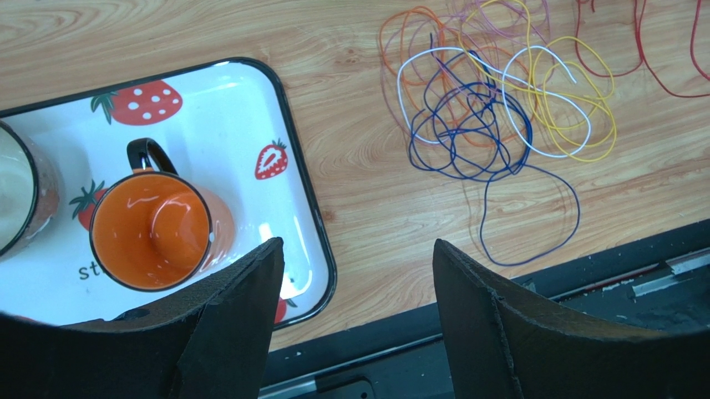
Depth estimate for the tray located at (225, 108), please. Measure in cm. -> about 35.9 cm
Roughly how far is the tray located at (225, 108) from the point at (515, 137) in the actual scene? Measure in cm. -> about 30.9 cm
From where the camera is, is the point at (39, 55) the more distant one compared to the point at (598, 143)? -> nope
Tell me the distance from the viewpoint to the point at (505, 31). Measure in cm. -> about 40.4 cm
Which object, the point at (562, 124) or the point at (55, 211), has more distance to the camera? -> the point at (562, 124)
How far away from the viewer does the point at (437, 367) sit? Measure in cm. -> about 36.9 cm
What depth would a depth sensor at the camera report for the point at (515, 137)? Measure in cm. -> about 39.7 cm
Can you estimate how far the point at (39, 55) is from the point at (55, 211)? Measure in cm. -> about 16.2 cm
